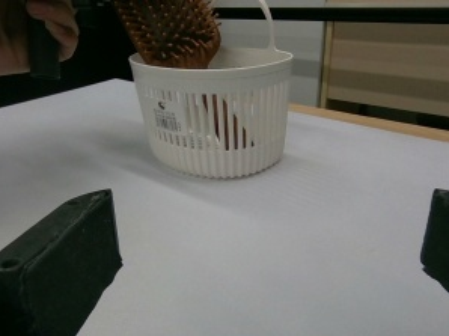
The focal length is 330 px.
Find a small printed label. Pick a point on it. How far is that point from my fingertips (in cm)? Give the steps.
Where the fingertips would meet: pixel (266, 199), depth ≈ 11.2 cm
Small printed label: pixel (171, 119), depth ≈ 28.5 cm
Ahead = object depth - fingertip depth = 28.5 - 11.2 = 17.3 cm
Right of the fingertips ≈ -6.9 cm
Down from the fingertips ≈ -5.9 cm
Total distance = √(ahead² + right² + down²) = √(17.3² + (-6.9)² + (-5.9)²) = 19.5 cm
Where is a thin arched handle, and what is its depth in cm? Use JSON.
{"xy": [268, 18], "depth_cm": 30.5}
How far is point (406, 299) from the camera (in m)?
0.186
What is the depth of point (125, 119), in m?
0.463
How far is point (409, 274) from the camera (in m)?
0.201
